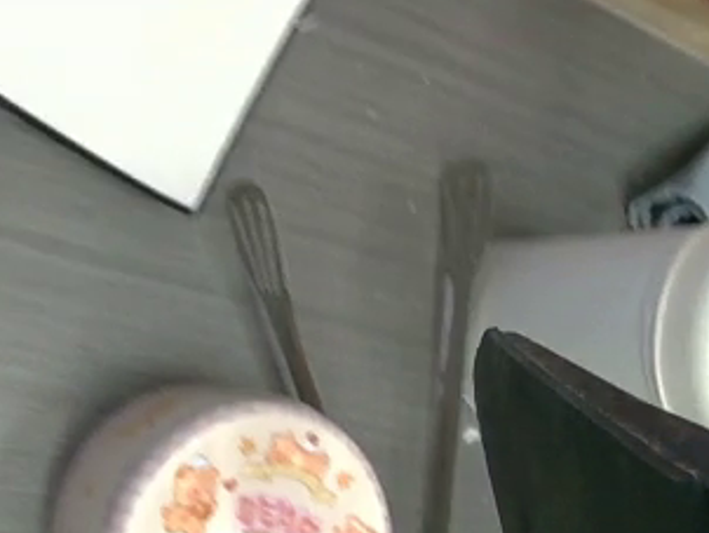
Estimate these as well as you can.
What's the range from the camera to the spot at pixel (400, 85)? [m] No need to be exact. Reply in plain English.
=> Measured from the camera, the spot at pixel (400, 85) is 0.51 metres away.
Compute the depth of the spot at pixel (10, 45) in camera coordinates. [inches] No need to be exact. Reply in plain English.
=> From the viewpoint of this photo, the spot at pixel (10, 45) is 15 inches away.
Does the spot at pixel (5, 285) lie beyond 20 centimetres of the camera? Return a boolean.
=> true
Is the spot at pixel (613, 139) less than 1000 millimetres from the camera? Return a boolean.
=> true
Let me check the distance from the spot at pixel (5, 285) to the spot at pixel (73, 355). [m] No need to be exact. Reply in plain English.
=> A string stretched from the spot at pixel (5, 285) to the spot at pixel (73, 355) would measure 0.04 metres.
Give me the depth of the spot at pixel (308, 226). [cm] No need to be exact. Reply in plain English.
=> From where the picture was taken, the spot at pixel (308, 226) is about 47 centimetres away.
